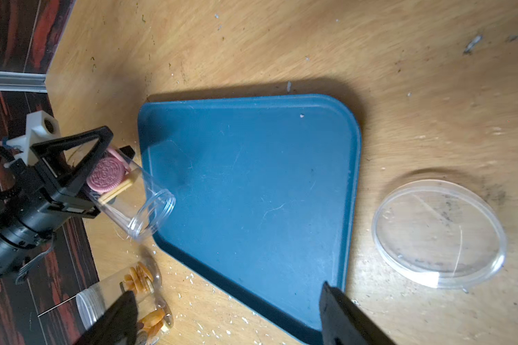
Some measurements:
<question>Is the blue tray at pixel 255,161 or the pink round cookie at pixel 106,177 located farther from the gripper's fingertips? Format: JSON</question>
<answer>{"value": "pink round cookie"}</answer>
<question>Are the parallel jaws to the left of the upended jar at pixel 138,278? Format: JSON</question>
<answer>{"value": false}</answer>
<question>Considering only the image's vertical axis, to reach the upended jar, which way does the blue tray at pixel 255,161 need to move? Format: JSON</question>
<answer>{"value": "down"}</answer>
